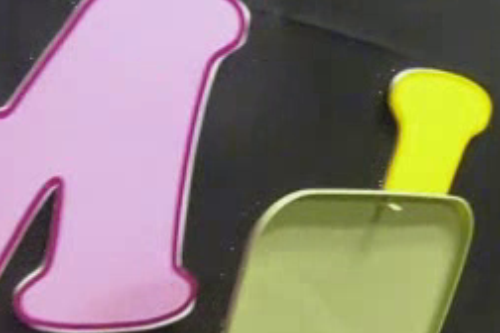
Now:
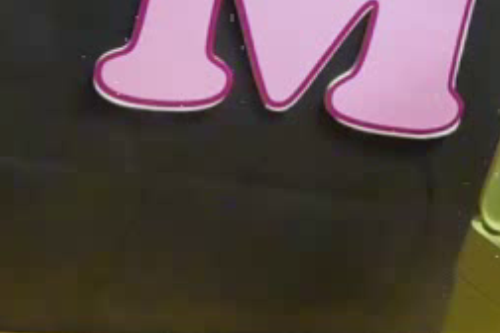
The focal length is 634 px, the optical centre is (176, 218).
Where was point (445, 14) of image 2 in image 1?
[156, 179]
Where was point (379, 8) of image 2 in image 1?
[65, 187]
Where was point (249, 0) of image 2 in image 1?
out of view
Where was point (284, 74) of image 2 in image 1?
out of view
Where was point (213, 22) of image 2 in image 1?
out of view
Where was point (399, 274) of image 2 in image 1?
out of view
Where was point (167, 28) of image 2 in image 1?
out of view
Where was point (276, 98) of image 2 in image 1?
out of view
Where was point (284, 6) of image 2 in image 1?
out of view
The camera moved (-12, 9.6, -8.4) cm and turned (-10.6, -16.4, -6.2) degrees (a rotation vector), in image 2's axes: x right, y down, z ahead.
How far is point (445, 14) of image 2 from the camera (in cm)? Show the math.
Same point in image 1: (156, 179)
Lens distortion: too large to triangulate
Depth: about 49.5 cm
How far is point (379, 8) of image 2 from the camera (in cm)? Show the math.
Same point in image 1: (65, 187)
Lens distortion: too large to triangulate
Depth: about 48.7 cm
